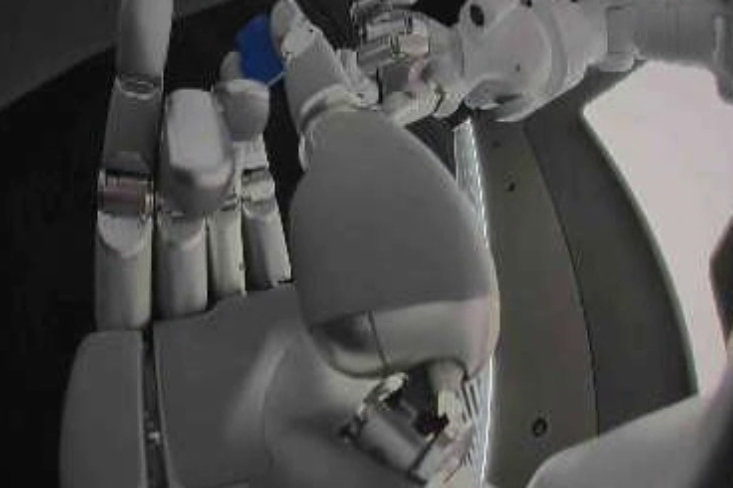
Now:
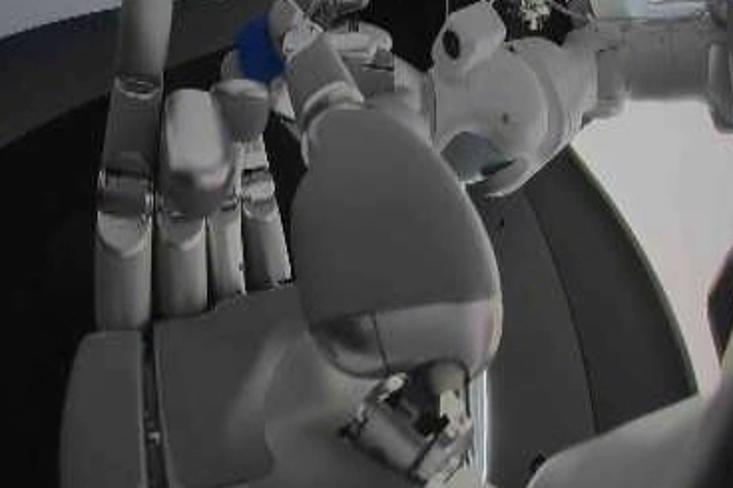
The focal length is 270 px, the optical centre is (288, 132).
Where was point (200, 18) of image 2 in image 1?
out of view
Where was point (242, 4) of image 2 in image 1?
out of view
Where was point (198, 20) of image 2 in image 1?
out of view
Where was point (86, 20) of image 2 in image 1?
out of view
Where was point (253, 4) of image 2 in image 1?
out of view
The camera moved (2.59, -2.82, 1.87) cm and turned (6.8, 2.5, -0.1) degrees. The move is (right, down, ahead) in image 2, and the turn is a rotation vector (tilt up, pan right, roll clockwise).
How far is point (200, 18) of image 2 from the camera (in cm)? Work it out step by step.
Match in image 1: out of view, so can't triangulate
Depth: about 36.2 cm
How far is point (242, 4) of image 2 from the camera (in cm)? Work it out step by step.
Match in image 1: out of view, so can't triangulate
Depth: about 43.2 cm
